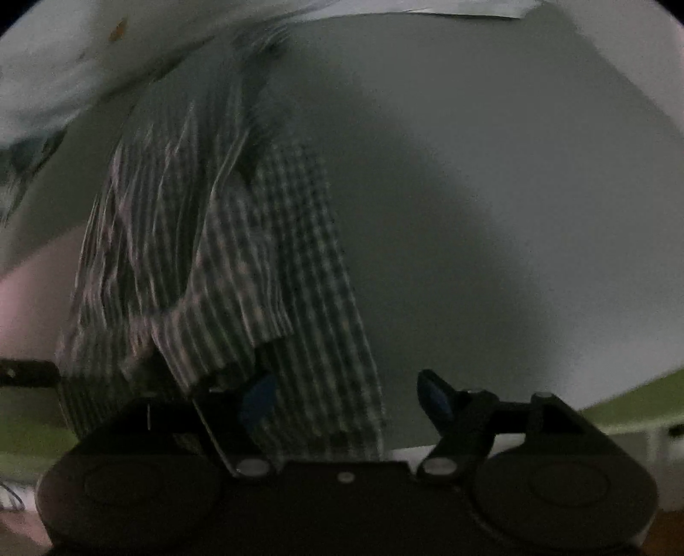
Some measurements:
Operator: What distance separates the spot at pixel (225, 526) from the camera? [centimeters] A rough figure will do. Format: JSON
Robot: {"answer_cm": 4}
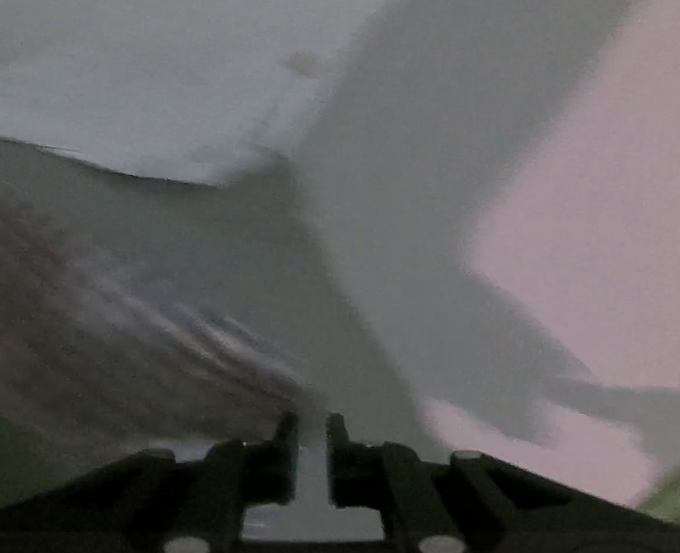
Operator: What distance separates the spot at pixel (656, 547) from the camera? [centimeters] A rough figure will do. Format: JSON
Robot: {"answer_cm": 4}
